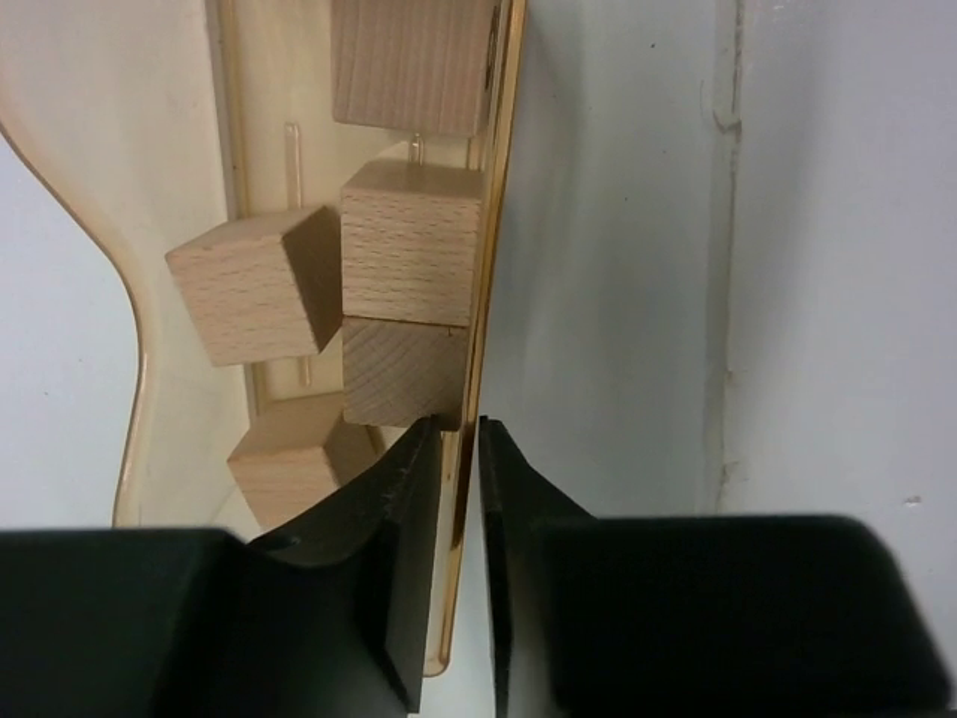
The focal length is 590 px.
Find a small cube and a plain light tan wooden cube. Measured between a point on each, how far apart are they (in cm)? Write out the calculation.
Small cube: pixel (404, 370), depth: about 14.1 cm
Plain light tan wooden cube: pixel (410, 216), depth: about 12.4 cm
Gap across the image: about 3.3 cm
Depth gap = 14.1 - 12.4 = 1.7 cm
Distance = sqrt(gap across the image^2 + depth gap^2) = sqrt(3.3^2 + 1.7^2) = 3.7 cm
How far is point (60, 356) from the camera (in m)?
0.186
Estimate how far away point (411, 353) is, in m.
0.139
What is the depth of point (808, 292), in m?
0.155
